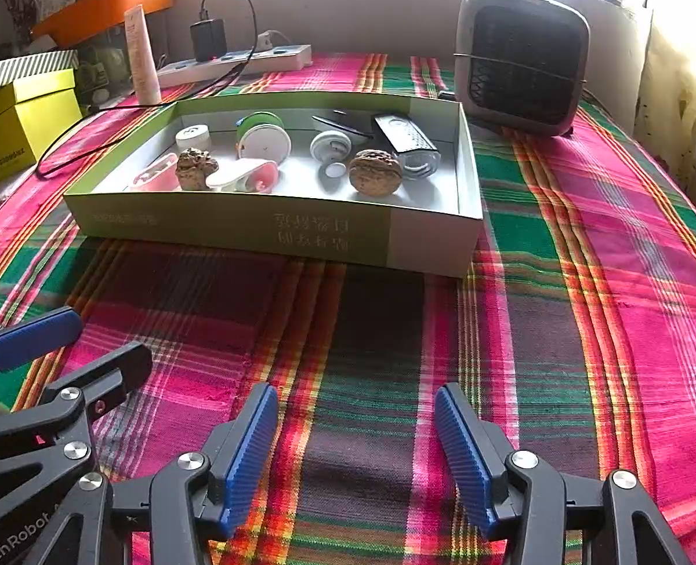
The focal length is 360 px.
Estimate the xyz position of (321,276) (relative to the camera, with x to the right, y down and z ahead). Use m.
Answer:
(-0.012, -0.003, 0.163)

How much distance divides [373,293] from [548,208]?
13.4 cm

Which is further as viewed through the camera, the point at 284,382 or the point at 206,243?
the point at 206,243

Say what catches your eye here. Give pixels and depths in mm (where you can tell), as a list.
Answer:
- small fan heater [522,58]: 228 mm
- yellow box [8,136]
- power strip [240,61]: 410 mm
- cream tube [142,58]: 324 mm

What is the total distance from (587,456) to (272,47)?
567 mm

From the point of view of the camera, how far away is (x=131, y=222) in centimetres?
17.3

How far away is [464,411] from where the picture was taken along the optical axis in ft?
0.308

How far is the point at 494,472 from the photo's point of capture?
6.9 centimetres

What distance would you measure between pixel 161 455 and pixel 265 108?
0.251 metres

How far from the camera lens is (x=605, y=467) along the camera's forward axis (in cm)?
9.6

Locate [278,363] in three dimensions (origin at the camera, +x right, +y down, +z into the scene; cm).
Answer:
(-2.7, 3.1, 13.3)

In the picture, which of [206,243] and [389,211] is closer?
[389,211]

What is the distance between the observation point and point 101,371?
10.1 cm

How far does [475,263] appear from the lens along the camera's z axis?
166mm

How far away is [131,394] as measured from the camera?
0.123m

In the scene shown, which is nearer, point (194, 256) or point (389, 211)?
point (389, 211)

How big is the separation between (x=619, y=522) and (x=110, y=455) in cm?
16.2

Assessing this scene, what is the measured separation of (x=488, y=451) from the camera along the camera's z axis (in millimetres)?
76
